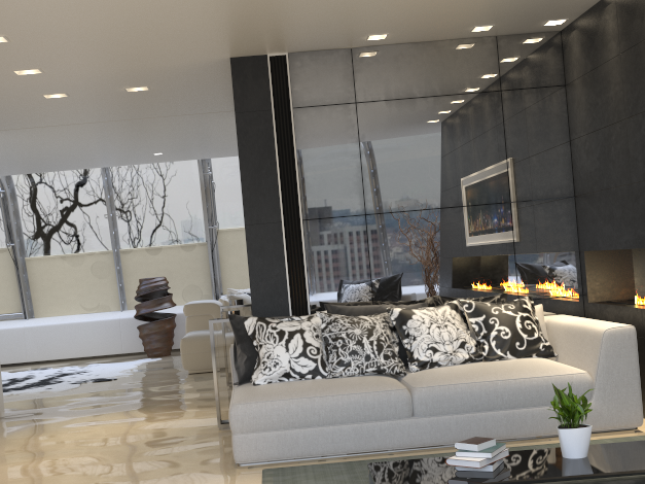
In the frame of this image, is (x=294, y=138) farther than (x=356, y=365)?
Yes

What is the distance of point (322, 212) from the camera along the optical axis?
7.15m

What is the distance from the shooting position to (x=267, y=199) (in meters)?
7.12

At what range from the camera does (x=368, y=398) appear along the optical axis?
5749 millimetres

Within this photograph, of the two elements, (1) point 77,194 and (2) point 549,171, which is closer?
(2) point 549,171

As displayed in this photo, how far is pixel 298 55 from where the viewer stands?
23.5 feet

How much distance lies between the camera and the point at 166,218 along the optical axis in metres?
14.7

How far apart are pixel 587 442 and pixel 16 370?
36.1 feet

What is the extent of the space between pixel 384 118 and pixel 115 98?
262 centimetres

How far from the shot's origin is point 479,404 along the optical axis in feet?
19.0

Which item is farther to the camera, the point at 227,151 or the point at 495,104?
the point at 227,151

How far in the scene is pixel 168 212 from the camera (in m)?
14.7

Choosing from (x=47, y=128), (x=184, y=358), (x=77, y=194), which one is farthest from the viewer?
(x=77, y=194)

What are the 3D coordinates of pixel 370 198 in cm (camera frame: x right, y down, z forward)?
(38, -34, 719)

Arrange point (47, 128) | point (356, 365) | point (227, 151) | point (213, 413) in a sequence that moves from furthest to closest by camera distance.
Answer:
point (227, 151) > point (47, 128) > point (213, 413) > point (356, 365)

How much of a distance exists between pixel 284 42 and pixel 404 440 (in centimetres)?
304

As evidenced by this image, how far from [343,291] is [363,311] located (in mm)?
483

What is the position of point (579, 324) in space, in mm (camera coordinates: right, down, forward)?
(1756, 569, 6330)

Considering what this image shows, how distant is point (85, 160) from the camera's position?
1227 centimetres

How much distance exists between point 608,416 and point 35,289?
1105cm

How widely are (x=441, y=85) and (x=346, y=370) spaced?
246 centimetres

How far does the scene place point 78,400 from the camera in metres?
9.63

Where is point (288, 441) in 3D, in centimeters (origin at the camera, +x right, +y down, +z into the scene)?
(-21, 125, 570)
